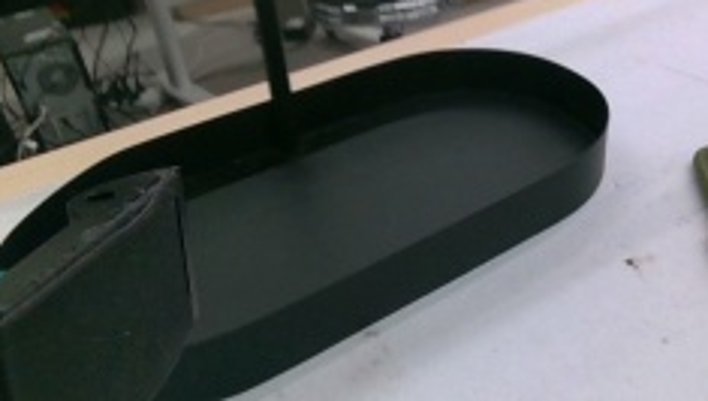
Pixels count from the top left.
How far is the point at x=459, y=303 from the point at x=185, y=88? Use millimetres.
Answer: 1755 millimetres.
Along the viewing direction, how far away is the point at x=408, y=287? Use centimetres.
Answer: 26.5 centimetres.
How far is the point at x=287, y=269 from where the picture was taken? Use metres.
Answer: 0.299 metres.
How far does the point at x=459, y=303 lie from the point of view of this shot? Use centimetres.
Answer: 26.7 centimetres.
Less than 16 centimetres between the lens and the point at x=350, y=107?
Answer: No.
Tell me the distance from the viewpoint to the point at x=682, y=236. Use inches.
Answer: 10.9 inches.
